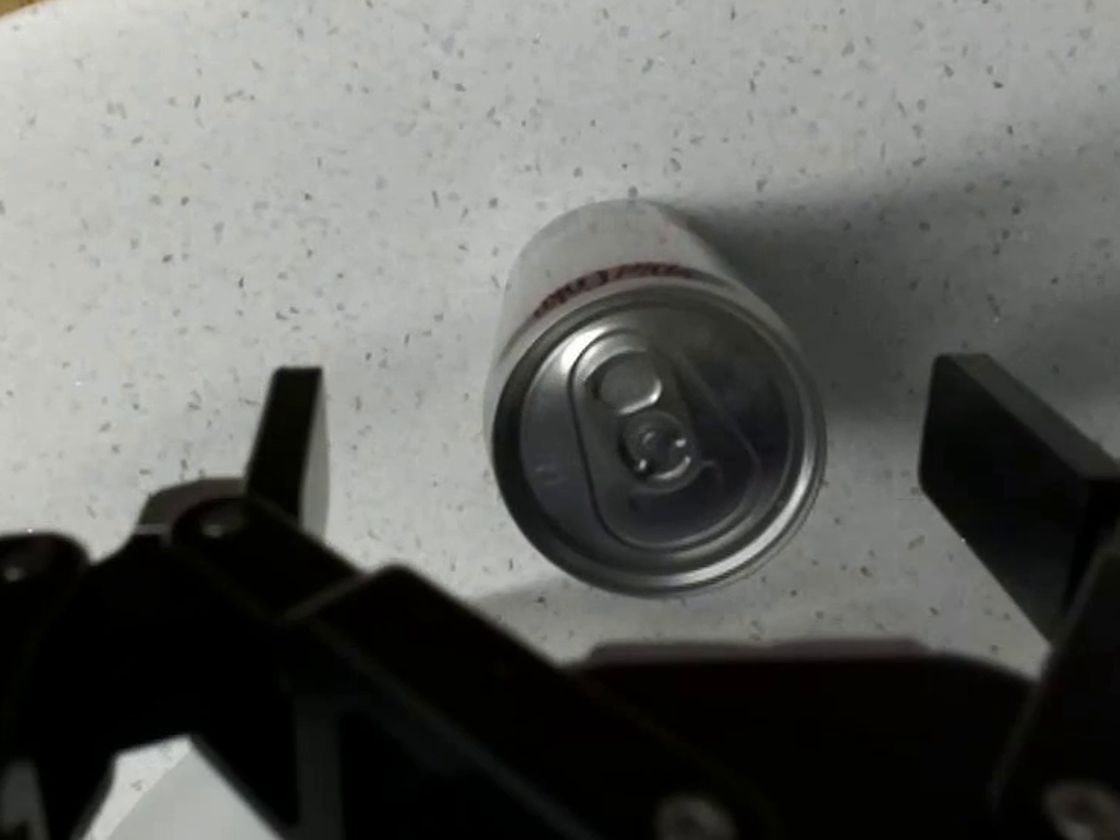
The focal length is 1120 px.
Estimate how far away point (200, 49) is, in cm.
28.4
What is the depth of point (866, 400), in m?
0.29
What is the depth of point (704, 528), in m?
0.19
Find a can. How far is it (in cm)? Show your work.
Position in the image: (654, 403)
Edges: (517, 523), (758, 296)
Span in pixels = sqrt((758 - 517)^2 + (523 - 296)^2) = 331 px
Actual span ≈ 5.5 cm
Distance = focal length * actual span / span in pixels = 1120 * 5.5 / 331 = 18.6 cm
